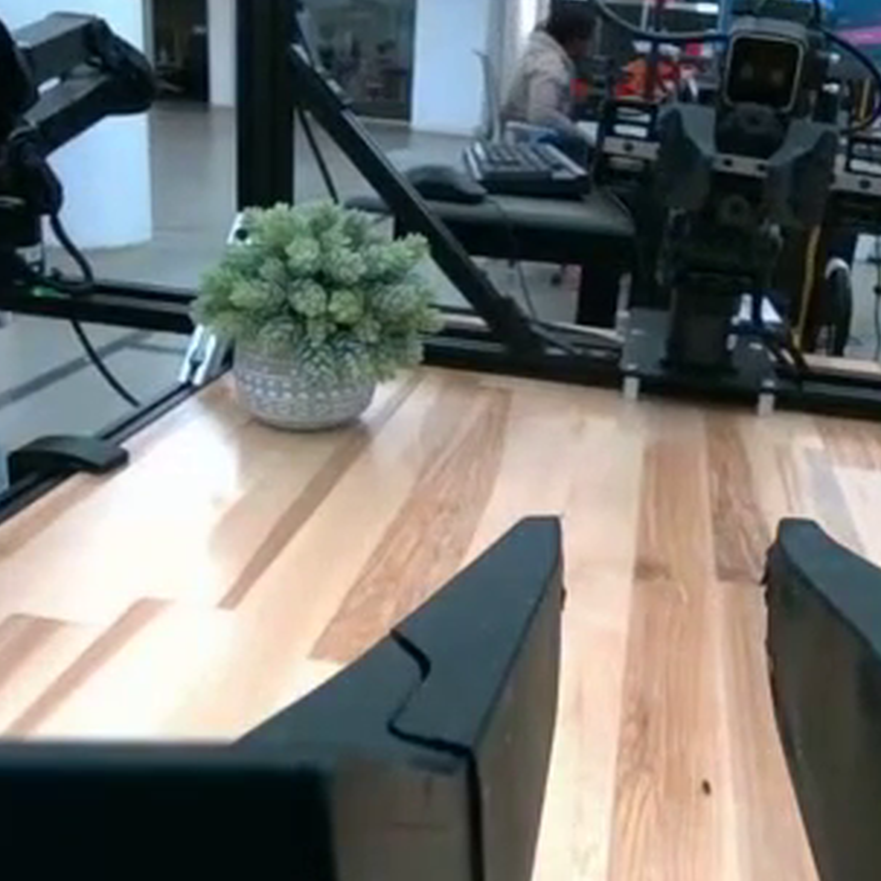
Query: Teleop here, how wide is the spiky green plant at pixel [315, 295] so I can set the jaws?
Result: The spiky green plant at pixel [315, 295]: about 13.0 centimetres.
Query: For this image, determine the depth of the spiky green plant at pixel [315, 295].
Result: Approximately 56.3 centimetres.
